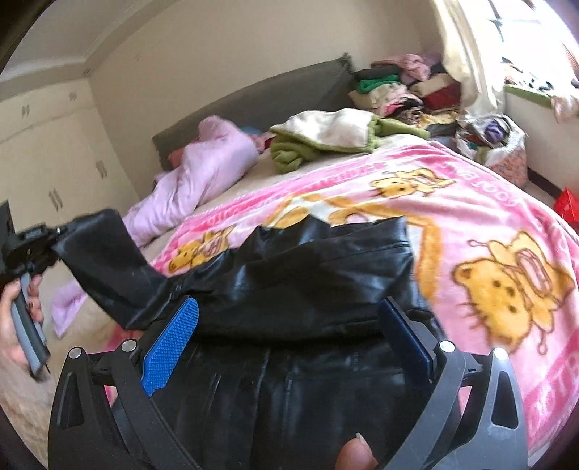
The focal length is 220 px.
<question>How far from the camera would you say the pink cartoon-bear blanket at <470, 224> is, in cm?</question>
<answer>29.6 cm</answer>
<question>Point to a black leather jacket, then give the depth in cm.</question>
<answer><311, 275>, 30.7 cm</answer>
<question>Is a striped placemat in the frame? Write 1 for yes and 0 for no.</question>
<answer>0</answer>
